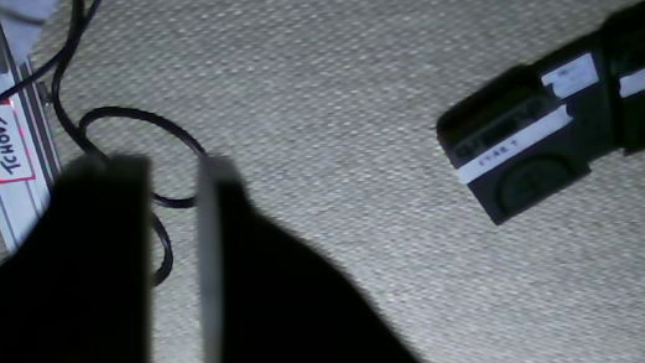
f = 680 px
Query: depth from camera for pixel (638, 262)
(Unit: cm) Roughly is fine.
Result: 88 centimeters
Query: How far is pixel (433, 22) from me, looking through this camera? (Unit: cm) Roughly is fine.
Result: 71 centimeters
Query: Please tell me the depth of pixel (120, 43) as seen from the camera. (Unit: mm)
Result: 670 millimeters
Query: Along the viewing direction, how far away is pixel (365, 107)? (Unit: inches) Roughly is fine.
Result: 29 inches
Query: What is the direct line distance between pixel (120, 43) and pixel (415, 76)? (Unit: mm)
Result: 297 millimeters
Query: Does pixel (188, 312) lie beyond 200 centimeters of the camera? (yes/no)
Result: no
